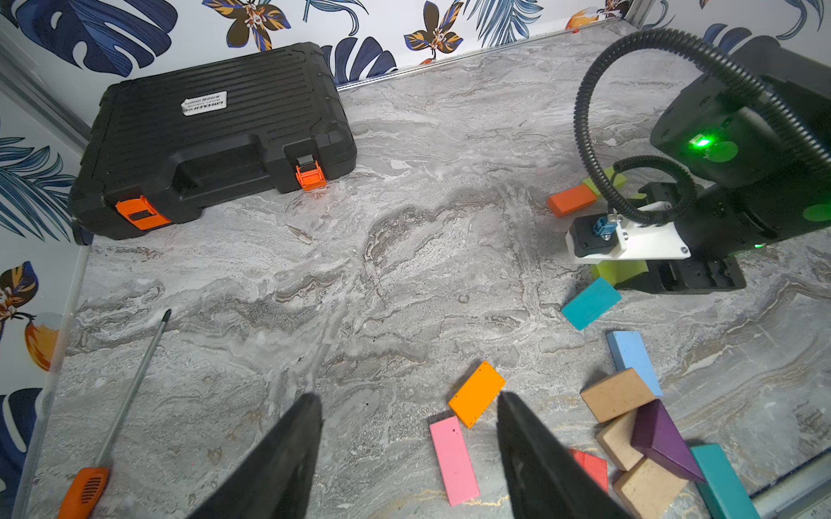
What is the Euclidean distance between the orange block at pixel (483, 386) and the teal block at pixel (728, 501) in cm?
21.1cm
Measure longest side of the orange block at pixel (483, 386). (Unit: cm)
5.7cm
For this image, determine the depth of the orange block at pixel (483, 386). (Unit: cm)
29.8cm
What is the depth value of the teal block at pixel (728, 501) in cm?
24.4cm
